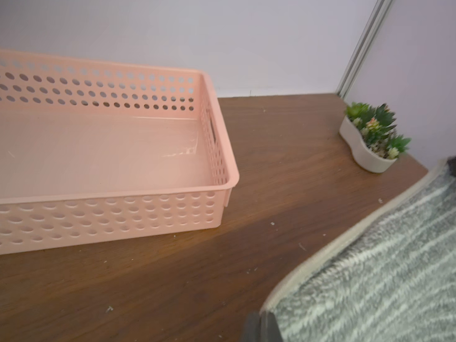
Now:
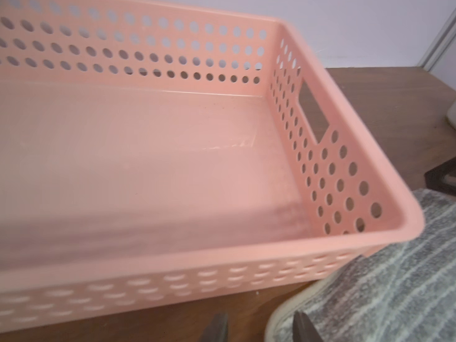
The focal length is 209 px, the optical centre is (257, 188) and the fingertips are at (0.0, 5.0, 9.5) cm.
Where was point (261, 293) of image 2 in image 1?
[177, 236]
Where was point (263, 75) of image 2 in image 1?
[195, 105]
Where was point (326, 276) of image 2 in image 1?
[215, 225]
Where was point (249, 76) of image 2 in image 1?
[185, 106]
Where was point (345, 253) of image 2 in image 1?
[210, 194]
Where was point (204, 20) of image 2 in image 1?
[148, 72]
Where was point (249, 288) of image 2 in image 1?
[167, 229]
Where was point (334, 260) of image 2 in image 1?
[207, 200]
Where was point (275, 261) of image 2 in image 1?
[168, 195]
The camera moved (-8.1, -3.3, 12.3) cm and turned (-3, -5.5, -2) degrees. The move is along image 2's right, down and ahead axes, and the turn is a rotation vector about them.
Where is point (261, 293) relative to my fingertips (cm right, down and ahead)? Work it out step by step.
Same point in image 1: (177, 236)
Lens distortion: small
With the camera's turn undone = (177, 236) rotated by (3, 5.5, 2) degrees = (199, 221)
Disparity in y = 221 - 293 = -72 px
Pixels from centre = 221 - 188 = 33 px
Depth = (focal length · move down - pixels from centre · move ahead) / disparity = (209 · (-3.3) - 33 · 12.3) / (-72) = (-689.7 - 405.9) / (-72) = -1095.6 / (-72) = 15.2 cm
Right of the camera ≈ 0.3 cm
Down from the camera ≈ 7.1 cm
Offset = (right, down, depth) - fingertips = (0.3, 7.1, 15.2) - (0.0, 5.0, 9.5) = (0.3, 2.1, 5.7) cm
Between the fingers? no
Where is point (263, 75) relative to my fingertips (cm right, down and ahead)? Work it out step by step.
Same point in image 1: (195, 105)
Lens distortion: small
With the camera's turn undone = (195, 105) rotated by (3, 5.5, 2) degrees = (218, 92)
Disparity in x = 218 - 263 = -45 px
Pixels from centre = 218 - 257 = -39 px
Depth = (focal length · move right - pixels from centre · move ahead) / disparity = (209 · (-8.1) - (-39) · 12.3) / (-45) = (-1692.9 - (-479.7)) / (-45) = -1213.2 / (-45) = 27.0 cm
Right of the camera ≈ 0.8 cm
Down from the camera ≈ -13.8 cm
Offset = (right, down, depth) - fingertips = (0.8, -13.8, 27.0) - (0.0, 5.0, 9.5) = (0.8, -18.8, 17.5) cm
Between the fingers? no
